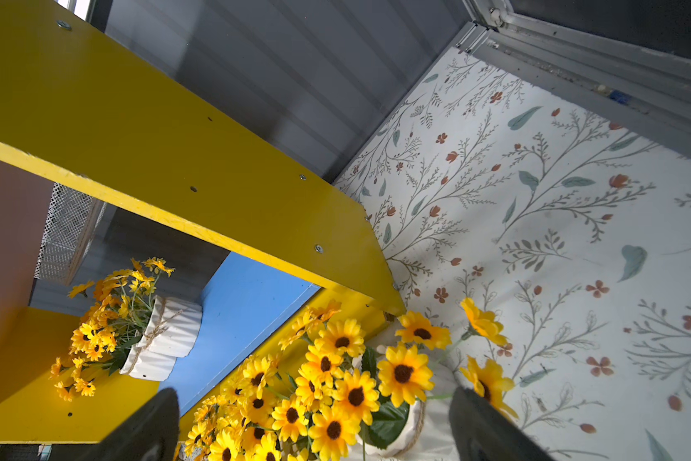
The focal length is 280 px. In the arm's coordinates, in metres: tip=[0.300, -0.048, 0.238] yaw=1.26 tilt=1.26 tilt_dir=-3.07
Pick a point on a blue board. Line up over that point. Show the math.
Blue board: at (253, 297)
Going straight down, the gripper lands at: (545, 438)
Offset right in the picture ≈ -0.241 m
Offset up in the picture ≈ 0.151 m
Picture right, in the arm's axes = (cos(yaw), sin(yaw)) = (cos(1.26), sin(1.26)) = (0.306, 0.952)
Picture up, in the arm's axes = (-sin(yaw), cos(yaw)) = (-0.952, 0.306)
Move = offset right × picture right + offset up × picture up = -0.241 × (0.306, 0.952) + 0.151 × (-0.952, 0.306) = (-0.217, -0.183) m
Target = tip + move = (0.300, -0.048) + (-0.217, -0.183) = (0.083, -0.231) m
Length of the move = √((-0.217)² + (-0.183)²) = 0.284 m
Lined up already (within 0.02 m)? 0.284 ≥ 0.02, so no
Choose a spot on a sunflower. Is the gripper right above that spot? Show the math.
Sunflower: at (405, 373)
Going straight down, the gripper lands at: (545, 438)
Offset right in the picture ≈ -0.032 m
Offset up in the picture ≈ 0.030 m
Picture right, in the arm's axes = (cos(yaw), sin(yaw)) = (cos(1.26), sin(1.26)) = (0.306, 0.952)
Picture up, in the arm's axes = (-sin(yaw), cos(yaw)) = (-0.952, 0.306)
Move = offset right × picture right + offset up × picture up = -0.032 × (0.306, 0.952) + 0.030 × (-0.952, 0.306) = (-0.038, -0.021) m
Target = tip + move = (0.300, -0.048) + (-0.038, -0.021) = (0.262, -0.069) m
Length of the move = √((-0.038)² + (-0.021)²) = 0.043 m
Lined up (within 0.02 m)? 0.043 ≥ 0.02, so no
